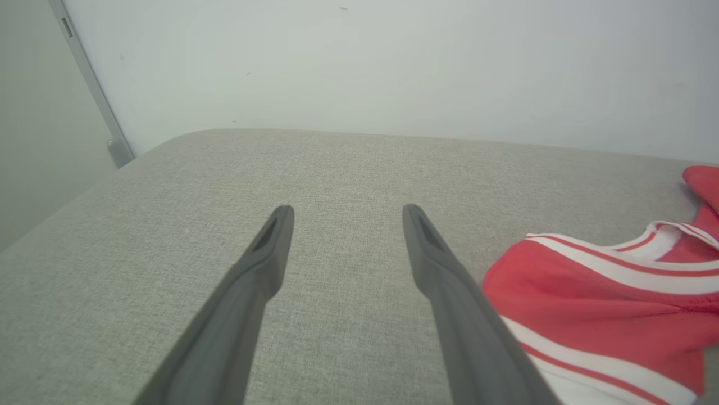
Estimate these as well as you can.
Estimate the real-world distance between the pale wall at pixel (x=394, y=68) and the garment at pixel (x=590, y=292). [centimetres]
49.3 centimetres
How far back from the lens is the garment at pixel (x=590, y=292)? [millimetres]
183 millimetres
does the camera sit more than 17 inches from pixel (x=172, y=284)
no
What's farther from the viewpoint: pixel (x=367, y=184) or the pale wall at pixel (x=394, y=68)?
the pale wall at pixel (x=394, y=68)
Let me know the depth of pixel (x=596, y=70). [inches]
19.5 inches
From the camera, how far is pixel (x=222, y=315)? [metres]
0.061 metres
